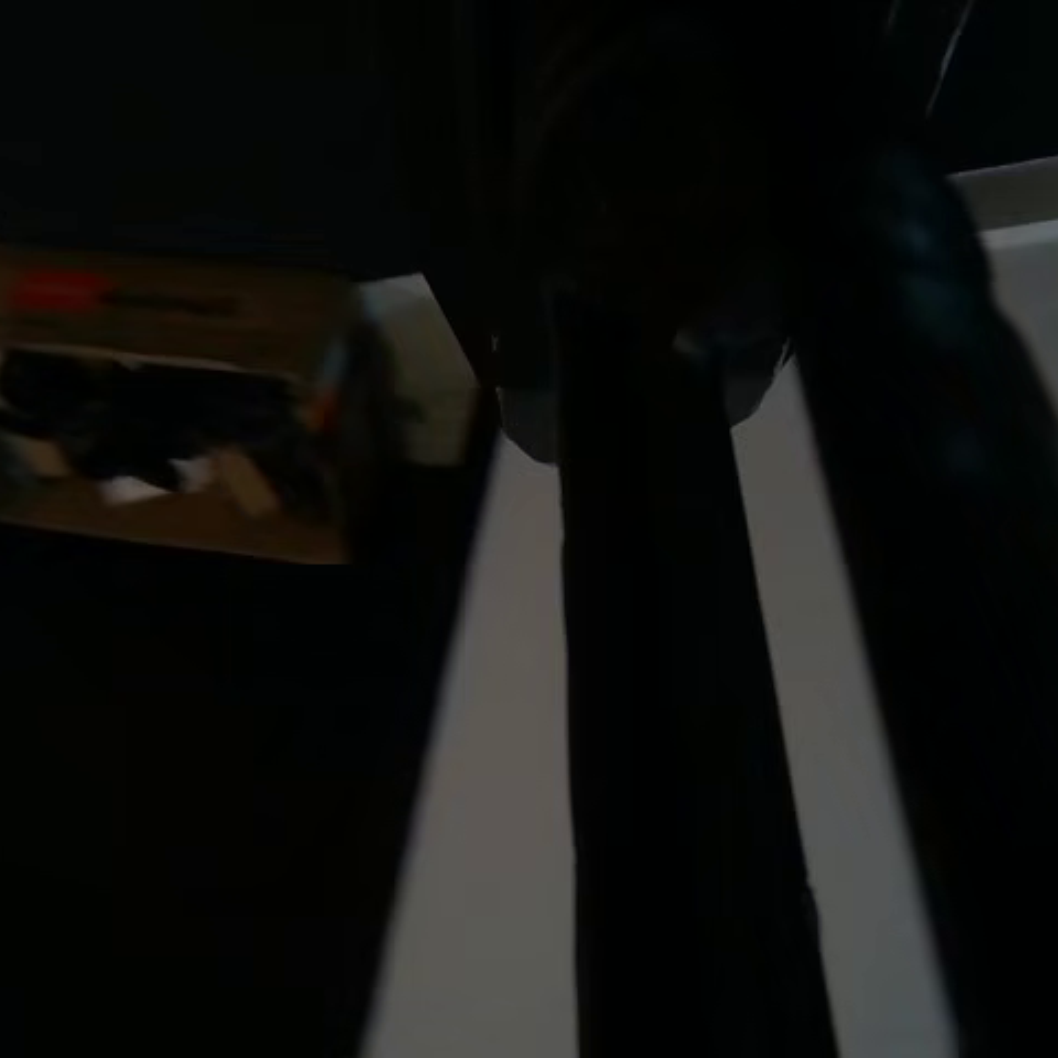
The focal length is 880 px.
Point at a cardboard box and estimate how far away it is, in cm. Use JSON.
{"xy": [98, 307], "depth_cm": 80.5}
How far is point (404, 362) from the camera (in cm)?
90.7
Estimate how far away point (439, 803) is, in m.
0.480
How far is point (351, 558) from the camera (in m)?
0.899
